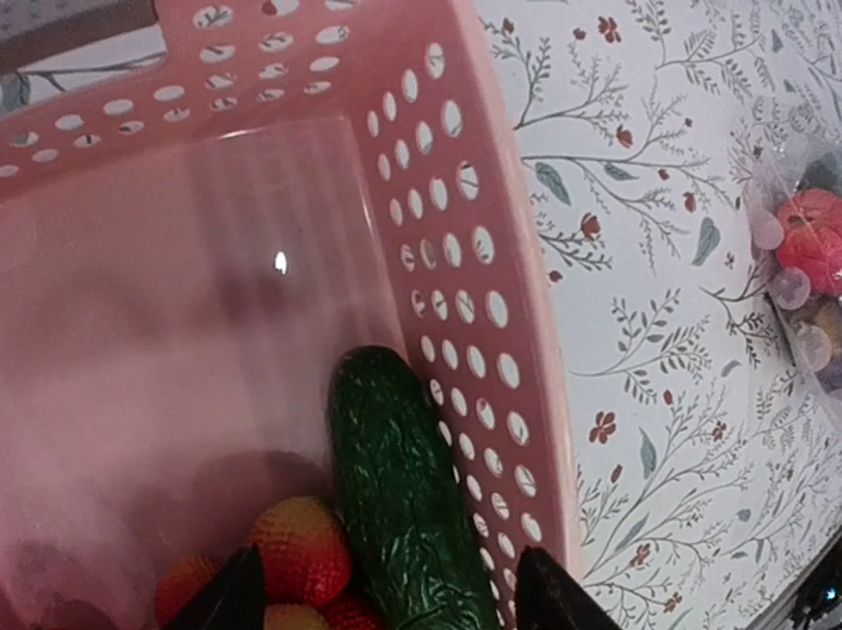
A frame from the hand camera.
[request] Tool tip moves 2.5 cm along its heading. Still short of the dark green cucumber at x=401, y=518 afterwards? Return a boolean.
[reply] true
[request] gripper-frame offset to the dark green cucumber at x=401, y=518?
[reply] right: 0.3 cm; down: 2.4 cm; forward: 3.7 cm
